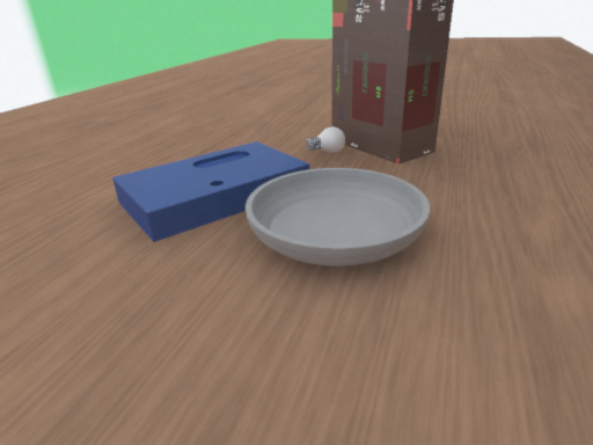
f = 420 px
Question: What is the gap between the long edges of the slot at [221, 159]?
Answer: Approximately 2 centimetres

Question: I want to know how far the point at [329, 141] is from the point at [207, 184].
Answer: Approximately 14 centimetres

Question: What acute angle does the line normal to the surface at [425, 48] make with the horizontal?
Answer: Approximately 0 deg

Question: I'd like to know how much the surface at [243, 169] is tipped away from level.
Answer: Approximately 0 deg

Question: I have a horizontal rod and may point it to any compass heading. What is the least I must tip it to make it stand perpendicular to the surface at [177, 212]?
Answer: Approximately 0 deg

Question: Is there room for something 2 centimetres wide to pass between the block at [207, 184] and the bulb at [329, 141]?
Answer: Yes

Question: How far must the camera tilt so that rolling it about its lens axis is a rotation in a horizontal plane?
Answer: Approximately 62 deg

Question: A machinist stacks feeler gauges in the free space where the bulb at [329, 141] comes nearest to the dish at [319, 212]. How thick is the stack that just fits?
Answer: Approximately 8 centimetres

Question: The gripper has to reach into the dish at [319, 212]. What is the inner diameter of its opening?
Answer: Approximately 11 centimetres

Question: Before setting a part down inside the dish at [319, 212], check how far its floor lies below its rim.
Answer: Approximately 2 centimetres

